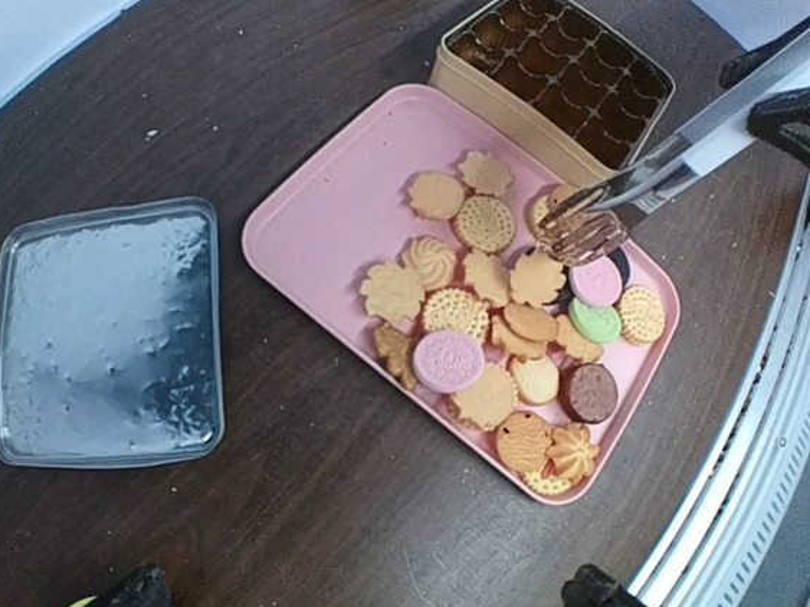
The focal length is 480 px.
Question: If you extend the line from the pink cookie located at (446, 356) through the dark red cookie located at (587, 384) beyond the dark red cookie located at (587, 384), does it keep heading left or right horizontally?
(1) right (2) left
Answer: (1)

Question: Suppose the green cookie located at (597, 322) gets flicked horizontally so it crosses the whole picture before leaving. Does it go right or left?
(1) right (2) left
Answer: (2)

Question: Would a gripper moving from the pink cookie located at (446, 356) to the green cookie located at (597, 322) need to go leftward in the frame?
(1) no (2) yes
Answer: (1)

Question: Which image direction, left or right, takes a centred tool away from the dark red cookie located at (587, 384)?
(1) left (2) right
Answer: (1)

